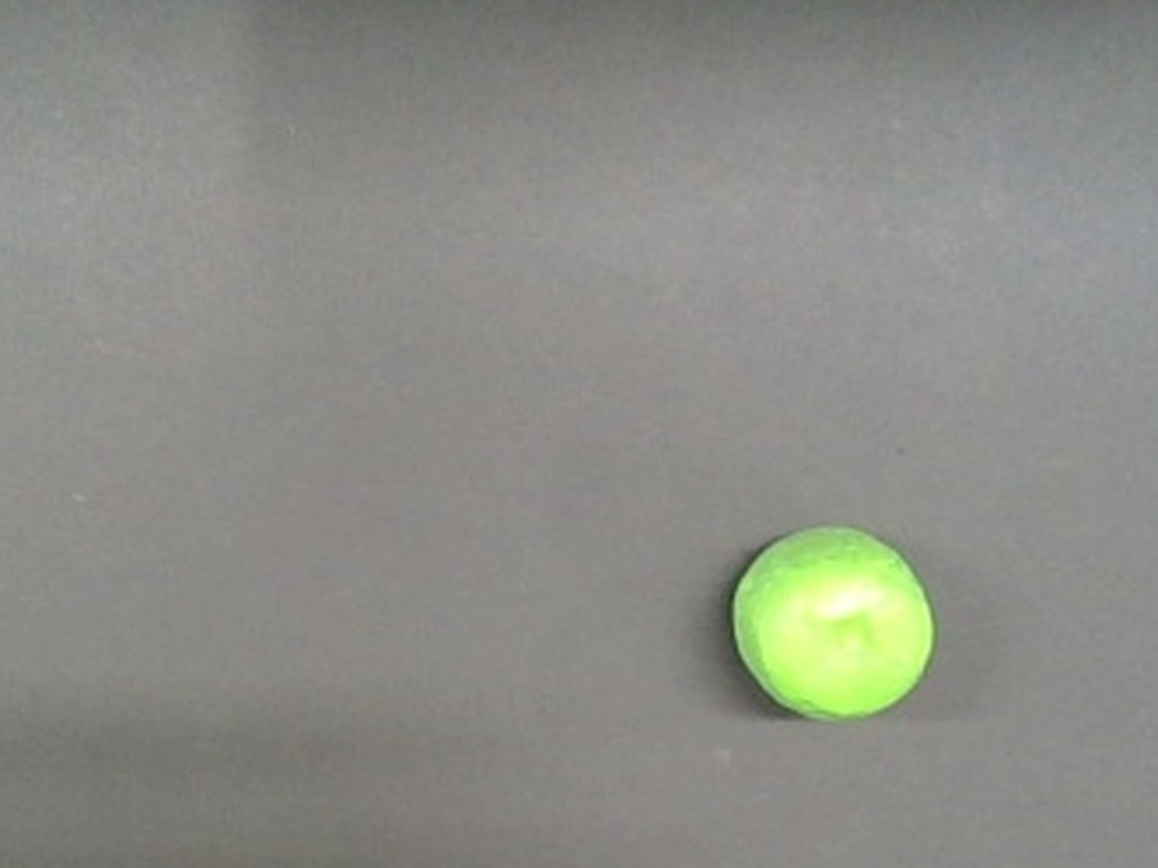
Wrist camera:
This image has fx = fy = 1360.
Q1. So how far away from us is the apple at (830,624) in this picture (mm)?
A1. around 498 millimetres

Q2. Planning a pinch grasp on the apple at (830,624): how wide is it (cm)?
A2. around 7.3 centimetres

